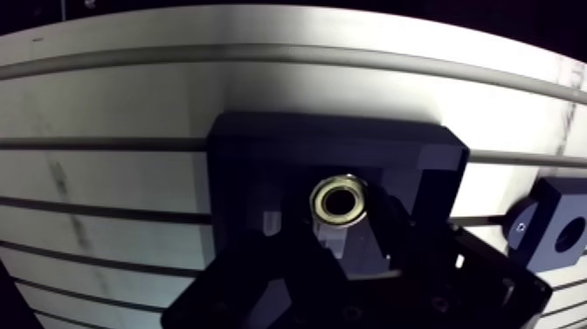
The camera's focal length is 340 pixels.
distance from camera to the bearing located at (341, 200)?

~18.0 cm

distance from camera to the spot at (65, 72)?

~15.6 cm

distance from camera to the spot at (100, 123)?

~17.1 cm

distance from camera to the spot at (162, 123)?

~17.2 cm

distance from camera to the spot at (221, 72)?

~15.9 cm

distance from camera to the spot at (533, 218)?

~19.1 cm

